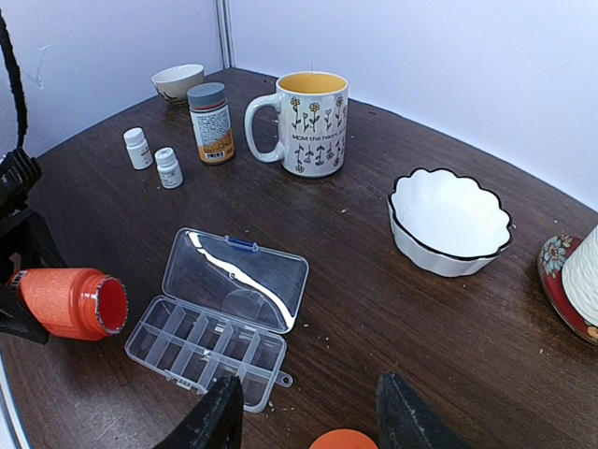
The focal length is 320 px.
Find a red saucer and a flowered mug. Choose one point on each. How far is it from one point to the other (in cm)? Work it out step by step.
Red saucer: at (557, 282), depth ≈ 26.9 cm
Flowered mug: at (313, 126), depth ≈ 35.3 cm
Gap across the image ≈ 32.3 cm
Depth gap = 35.3 - 26.9 = 8.4 cm
Distance = sqrt(gap across the image^2 + depth gap^2) = sqrt(32.3^2 + 8.4^2) = 33.4 cm
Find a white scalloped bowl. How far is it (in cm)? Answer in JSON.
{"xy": [448, 220], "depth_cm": 34.1}
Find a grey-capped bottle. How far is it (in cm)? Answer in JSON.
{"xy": [210, 123], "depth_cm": 39.3}
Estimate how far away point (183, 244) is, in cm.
27.7
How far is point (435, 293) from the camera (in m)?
0.283
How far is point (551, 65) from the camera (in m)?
0.340
